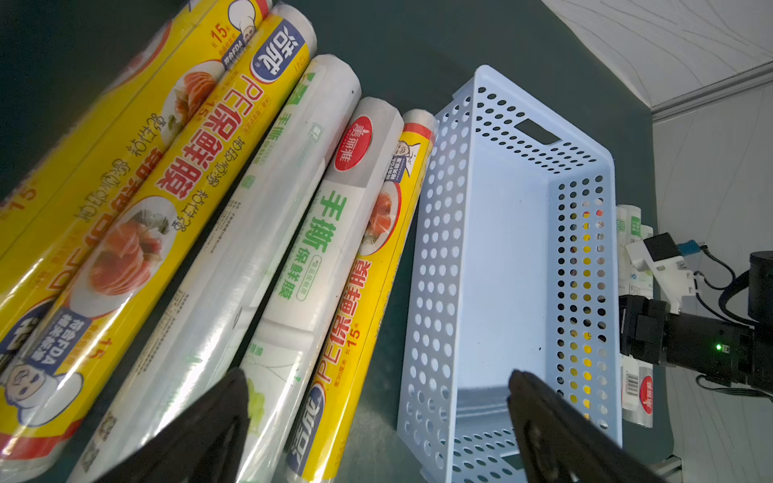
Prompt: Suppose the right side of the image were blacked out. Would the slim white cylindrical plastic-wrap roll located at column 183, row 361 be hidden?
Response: no

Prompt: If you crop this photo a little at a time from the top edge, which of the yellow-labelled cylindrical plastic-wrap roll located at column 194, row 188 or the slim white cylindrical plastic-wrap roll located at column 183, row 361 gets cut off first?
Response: the yellow-labelled cylindrical plastic-wrap roll

